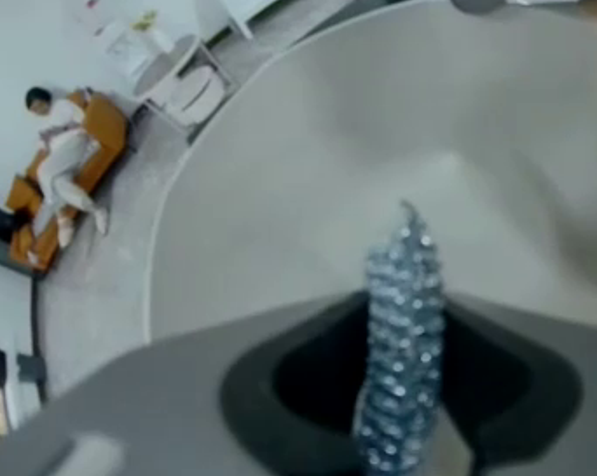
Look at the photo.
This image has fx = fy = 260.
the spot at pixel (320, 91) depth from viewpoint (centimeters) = 17.8
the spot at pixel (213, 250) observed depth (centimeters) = 18.6
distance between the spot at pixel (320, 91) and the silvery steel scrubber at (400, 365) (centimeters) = 18.1
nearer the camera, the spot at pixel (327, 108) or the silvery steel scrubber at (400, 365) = silvery steel scrubber at (400, 365)
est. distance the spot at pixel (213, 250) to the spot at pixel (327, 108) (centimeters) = 13.0
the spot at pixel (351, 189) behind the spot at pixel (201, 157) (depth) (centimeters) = 2.9
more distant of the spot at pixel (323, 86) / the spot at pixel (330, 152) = spot at pixel (330, 152)
